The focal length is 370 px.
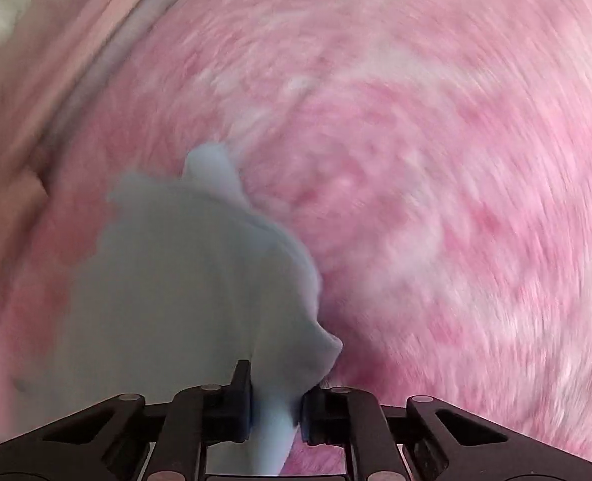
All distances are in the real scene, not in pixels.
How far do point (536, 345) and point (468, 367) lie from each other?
28 mm

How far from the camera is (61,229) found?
15.79 inches

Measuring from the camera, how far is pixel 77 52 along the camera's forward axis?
18.38 inches

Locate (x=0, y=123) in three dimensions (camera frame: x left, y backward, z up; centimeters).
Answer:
(45.2, -42.6, 20.0)

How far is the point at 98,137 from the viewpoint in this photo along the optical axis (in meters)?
0.433

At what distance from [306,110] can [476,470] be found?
0.221m

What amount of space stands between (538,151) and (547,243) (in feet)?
0.147

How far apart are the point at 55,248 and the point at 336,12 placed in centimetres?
40.3

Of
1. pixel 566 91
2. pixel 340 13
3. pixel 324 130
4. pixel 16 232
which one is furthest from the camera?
pixel 16 232

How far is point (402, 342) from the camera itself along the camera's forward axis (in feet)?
0.463

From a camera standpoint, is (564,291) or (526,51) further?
(526,51)

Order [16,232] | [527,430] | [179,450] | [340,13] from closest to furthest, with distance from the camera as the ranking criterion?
[179,450] < [527,430] < [340,13] < [16,232]

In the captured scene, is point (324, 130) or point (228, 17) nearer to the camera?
point (324, 130)

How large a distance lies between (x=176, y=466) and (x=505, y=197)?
0.501ft

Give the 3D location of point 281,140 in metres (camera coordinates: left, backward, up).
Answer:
(0.008, -0.234, 0.064)

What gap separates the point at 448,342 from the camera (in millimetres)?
132

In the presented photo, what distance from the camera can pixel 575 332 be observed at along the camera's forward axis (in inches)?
4.17

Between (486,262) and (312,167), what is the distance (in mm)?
110

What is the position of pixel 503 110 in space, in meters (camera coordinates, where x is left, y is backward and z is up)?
(-0.102, -0.156, 0.066)

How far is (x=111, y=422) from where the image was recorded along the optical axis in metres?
0.070

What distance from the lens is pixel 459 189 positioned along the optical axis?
0.155 meters

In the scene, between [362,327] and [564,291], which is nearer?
[564,291]

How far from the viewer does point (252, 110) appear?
269 millimetres
